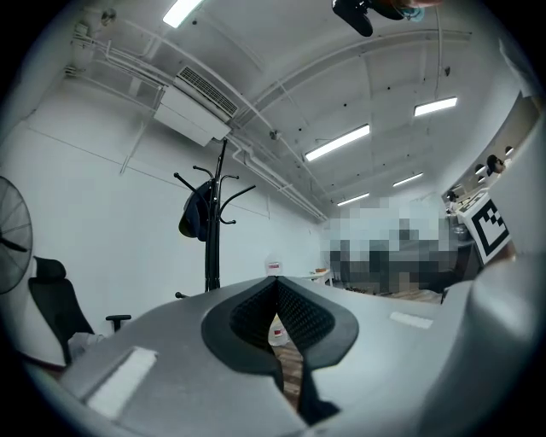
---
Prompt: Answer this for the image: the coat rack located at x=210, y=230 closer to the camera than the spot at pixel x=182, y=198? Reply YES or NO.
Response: YES

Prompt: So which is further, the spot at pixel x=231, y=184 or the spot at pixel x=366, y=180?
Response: the spot at pixel x=366, y=180

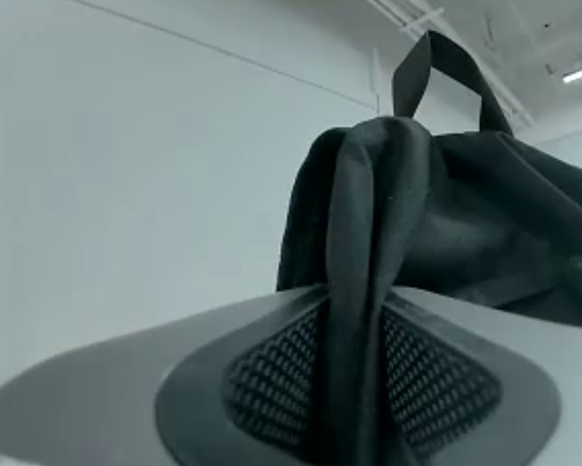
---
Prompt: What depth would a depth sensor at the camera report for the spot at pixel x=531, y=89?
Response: ~3.49 metres

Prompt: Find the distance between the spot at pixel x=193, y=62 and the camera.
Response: ~1.20 metres

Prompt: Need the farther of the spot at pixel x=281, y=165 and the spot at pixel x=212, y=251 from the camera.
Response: the spot at pixel x=281, y=165

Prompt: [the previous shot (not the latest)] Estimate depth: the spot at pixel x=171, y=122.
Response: ~1.12 metres

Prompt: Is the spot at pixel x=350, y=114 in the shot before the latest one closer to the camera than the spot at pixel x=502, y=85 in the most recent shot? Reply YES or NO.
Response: YES

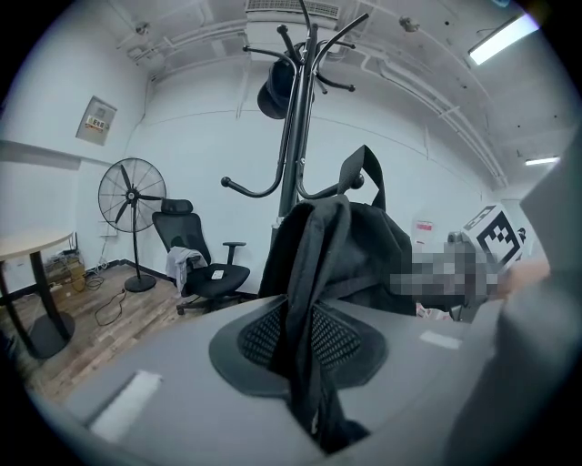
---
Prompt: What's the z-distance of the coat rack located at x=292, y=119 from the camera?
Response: ~0.23 metres

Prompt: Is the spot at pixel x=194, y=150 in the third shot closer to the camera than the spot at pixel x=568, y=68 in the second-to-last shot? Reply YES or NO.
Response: YES

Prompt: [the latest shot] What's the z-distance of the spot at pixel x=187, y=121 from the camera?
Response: ~1.10 metres

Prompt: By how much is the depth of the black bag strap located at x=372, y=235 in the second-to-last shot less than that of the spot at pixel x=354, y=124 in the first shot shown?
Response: 2.01 metres

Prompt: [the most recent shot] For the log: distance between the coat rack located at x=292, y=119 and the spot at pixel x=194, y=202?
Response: ~1.44 metres

